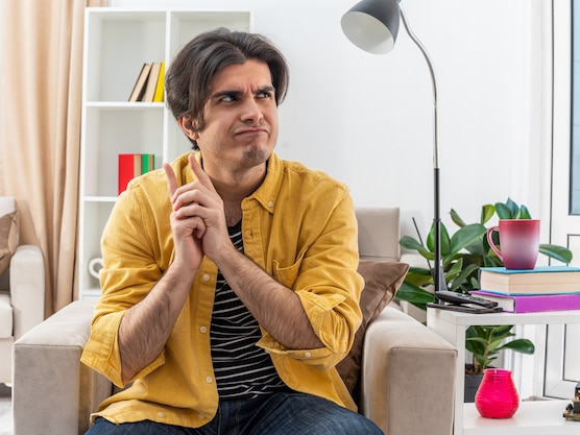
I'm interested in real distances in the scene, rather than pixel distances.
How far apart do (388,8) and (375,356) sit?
100cm

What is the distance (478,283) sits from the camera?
3.08m

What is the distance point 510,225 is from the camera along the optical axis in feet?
6.60

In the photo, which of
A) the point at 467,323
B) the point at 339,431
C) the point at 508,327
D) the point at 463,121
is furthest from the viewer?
the point at 463,121

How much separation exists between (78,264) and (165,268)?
2382mm

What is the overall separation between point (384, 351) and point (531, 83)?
2.21 metres

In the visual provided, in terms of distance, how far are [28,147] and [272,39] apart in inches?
50.5

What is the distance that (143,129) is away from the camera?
4.07m

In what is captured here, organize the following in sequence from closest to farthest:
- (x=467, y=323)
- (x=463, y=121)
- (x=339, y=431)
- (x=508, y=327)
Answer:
(x=339, y=431) → (x=467, y=323) → (x=508, y=327) → (x=463, y=121)

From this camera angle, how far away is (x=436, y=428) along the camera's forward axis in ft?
5.43

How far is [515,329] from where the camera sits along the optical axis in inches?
139

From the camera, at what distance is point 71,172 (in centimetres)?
399

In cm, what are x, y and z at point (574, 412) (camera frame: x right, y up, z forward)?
(70, -48, 208)

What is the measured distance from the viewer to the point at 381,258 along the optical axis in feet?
10.9

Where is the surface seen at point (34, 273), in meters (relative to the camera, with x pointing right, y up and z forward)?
(-1.03, -0.23, 3.40)

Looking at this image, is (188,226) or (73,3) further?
(73,3)

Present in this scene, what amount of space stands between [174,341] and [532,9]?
99.9 inches

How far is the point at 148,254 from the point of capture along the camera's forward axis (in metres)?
1.69

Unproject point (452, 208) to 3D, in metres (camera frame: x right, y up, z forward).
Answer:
(0.73, 0.04, 3.81)

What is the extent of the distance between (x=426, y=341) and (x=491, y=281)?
0.40m

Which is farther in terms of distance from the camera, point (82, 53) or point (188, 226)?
point (82, 53)

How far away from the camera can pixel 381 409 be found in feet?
5.52

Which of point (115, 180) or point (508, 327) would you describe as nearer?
point (508, 327)
